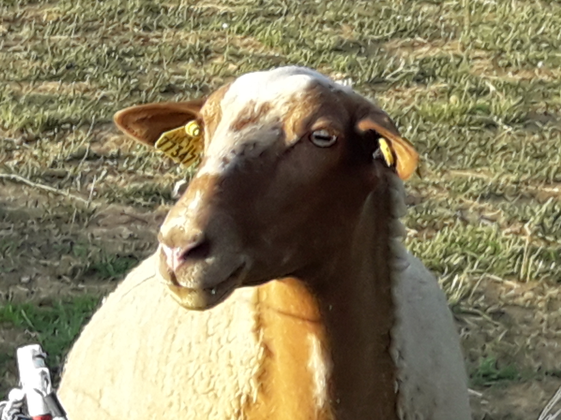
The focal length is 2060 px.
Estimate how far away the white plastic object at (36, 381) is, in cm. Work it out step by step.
Endpoints: (30, 344), (41, 418)
True span ~ 5.1 cm
Span in pixels = sqrt((41 - 30)**2 + (418 - 344)**2) = 75 px
Distance = focal length * true span / span in pixels = 2060 * 5.1 / 75 = 140.1 cm
